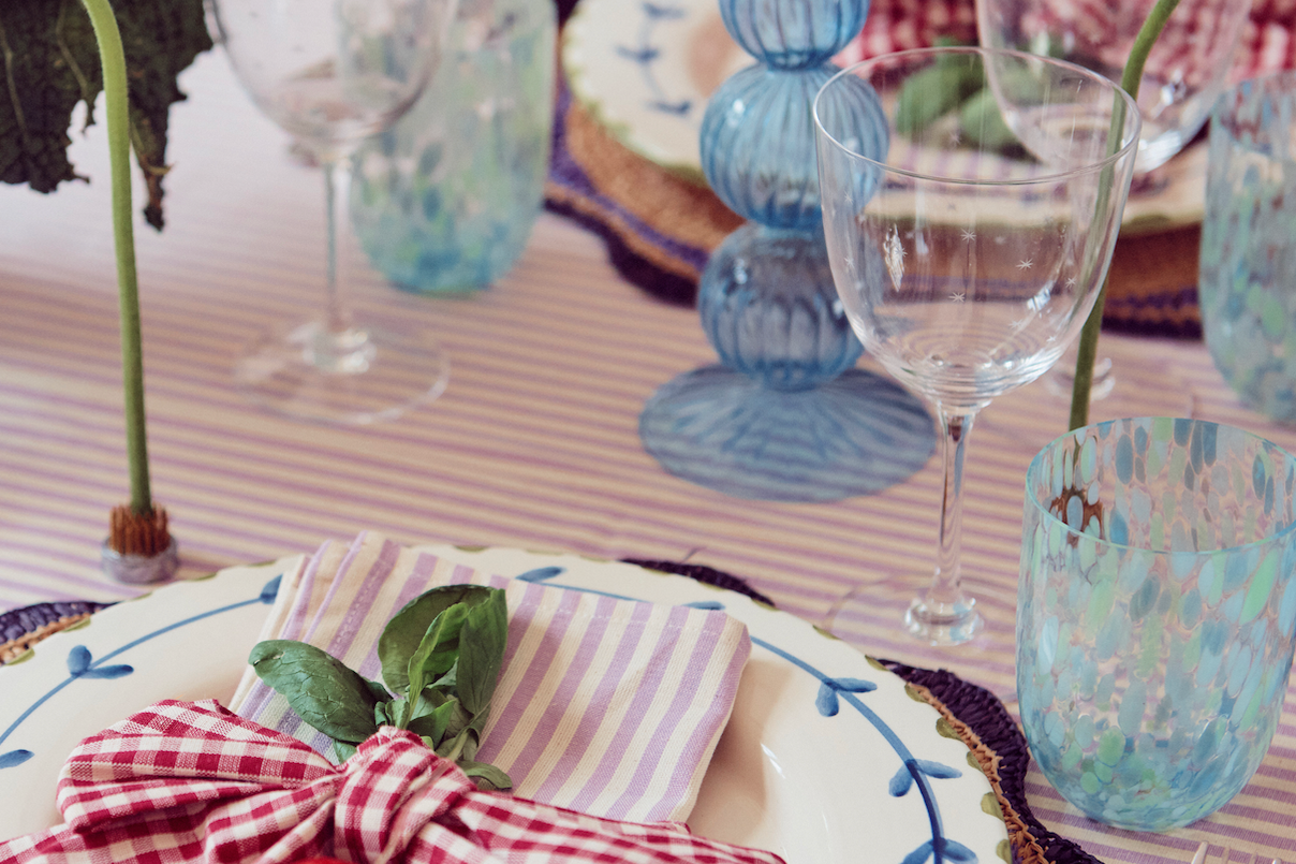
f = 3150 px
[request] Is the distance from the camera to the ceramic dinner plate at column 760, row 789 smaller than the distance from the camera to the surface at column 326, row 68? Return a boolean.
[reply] true
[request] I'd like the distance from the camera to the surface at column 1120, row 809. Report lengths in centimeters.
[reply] 83.8 cm
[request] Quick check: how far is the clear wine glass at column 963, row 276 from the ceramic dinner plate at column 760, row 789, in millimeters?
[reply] 161 mm
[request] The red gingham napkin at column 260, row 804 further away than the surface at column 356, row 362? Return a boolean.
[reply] false
